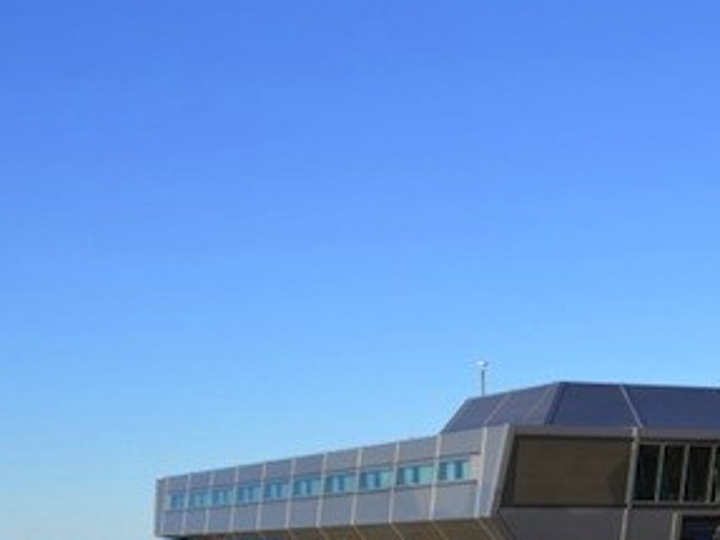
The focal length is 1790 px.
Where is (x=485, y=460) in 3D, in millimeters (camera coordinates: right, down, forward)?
(4501, 6843, 63736)

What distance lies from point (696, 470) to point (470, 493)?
860 cm

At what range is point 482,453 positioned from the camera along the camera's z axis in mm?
63882

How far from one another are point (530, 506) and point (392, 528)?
8361 mm

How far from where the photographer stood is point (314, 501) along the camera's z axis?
79.2 m

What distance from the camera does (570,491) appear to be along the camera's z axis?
64.0 m

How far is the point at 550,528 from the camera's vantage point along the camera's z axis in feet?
210

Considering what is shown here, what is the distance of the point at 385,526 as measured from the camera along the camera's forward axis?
7054 cm

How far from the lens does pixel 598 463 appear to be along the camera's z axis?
64017 millimetres

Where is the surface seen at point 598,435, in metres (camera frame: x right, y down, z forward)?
(8.58, 5.95, 63.77)

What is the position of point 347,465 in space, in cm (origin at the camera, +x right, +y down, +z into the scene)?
(-53, 831, 7563)

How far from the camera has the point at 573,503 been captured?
6410cm

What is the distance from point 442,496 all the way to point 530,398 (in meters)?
8.04

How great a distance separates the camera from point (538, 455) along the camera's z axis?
63.4 m

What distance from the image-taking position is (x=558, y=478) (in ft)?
209
